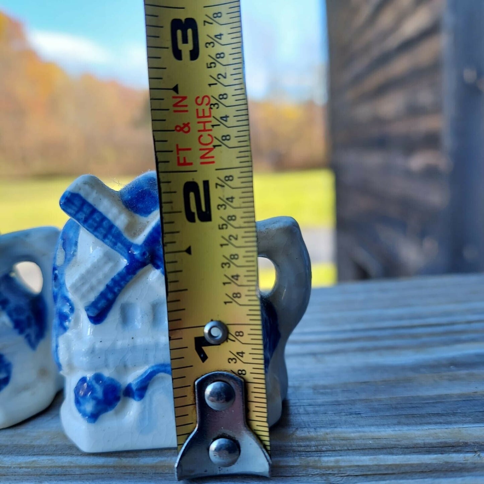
A grasp on the blue and white ceramic windmill figurine seen at (136, 315) requires a jaw opening of about four centimetres.
The camera sees the metal tape measure hook at a depth of eleven centimetres.
Taking its longest dimension, the ceramic handle seen at (287, 268) measures about two centimetres.
